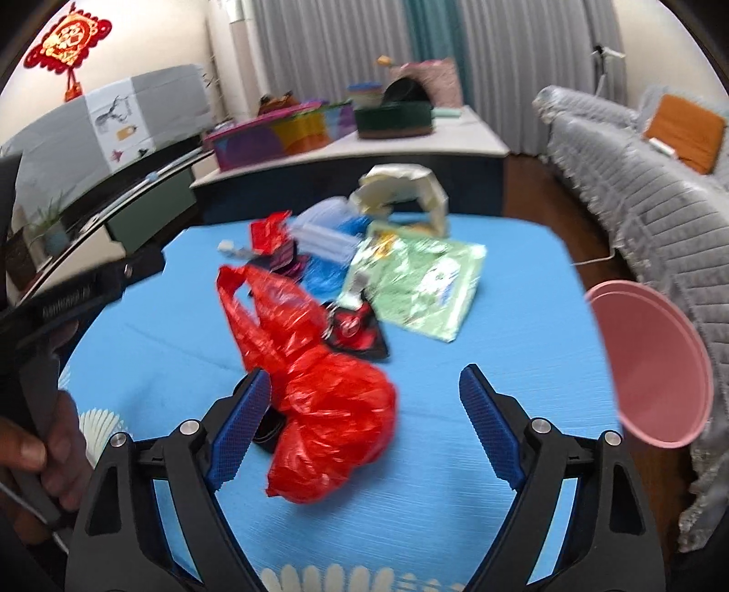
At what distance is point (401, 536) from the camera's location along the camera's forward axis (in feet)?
0.391

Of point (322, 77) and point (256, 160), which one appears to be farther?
point (322, 77)

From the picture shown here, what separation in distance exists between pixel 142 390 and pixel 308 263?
9.81 inches

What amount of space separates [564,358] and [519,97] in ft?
7.095

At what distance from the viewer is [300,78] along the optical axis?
171.8 centimetres

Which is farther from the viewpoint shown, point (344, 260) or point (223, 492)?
point (344, 260)

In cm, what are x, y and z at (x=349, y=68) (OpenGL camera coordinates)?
(-11.3, 177.1, -160.8)

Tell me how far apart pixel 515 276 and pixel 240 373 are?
0.292m

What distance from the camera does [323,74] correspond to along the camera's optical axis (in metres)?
1.673

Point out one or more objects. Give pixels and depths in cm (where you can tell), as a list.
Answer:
- crumpled red plastic bag (318, 364): 15.2 cm
- pink bin (656, 359)
- green packet (419, 283): 25.6 cm
- red-black wrapper (356, 328): 22.4 cm
- grey quilted sofa (638, 195)

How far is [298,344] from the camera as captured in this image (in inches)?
6.06

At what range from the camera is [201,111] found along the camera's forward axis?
1.267m

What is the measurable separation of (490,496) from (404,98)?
2.713 feet

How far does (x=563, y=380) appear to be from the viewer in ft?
0.564

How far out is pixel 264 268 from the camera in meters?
0.352

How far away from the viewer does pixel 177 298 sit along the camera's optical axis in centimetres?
33.8

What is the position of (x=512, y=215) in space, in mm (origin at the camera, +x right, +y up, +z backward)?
(612, 345, -1004)

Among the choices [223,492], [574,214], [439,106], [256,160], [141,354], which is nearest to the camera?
[223,492]
